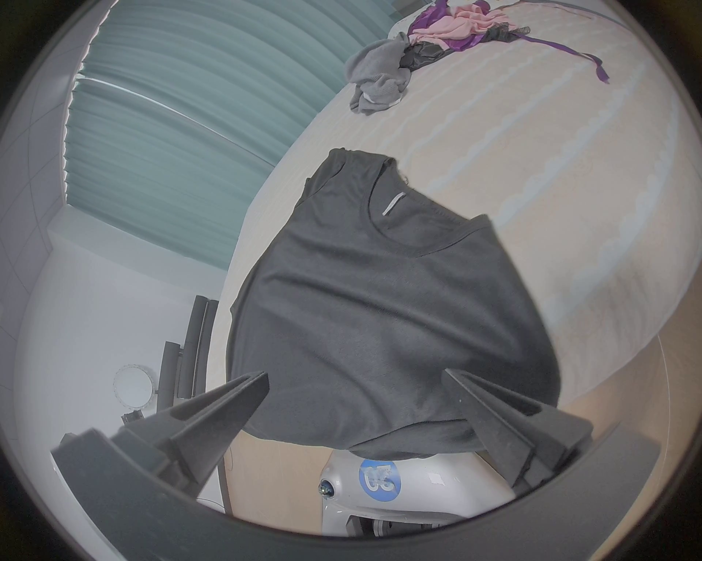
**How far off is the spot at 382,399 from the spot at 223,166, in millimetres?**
around 2014 millimetres

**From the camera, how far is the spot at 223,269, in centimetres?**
around 241.9 centimetres

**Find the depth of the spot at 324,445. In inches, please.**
around 6.4 inches

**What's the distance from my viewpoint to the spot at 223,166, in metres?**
around 1.337 metres

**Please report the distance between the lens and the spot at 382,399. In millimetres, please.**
around 132 millimetres

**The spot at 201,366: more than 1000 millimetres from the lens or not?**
yes

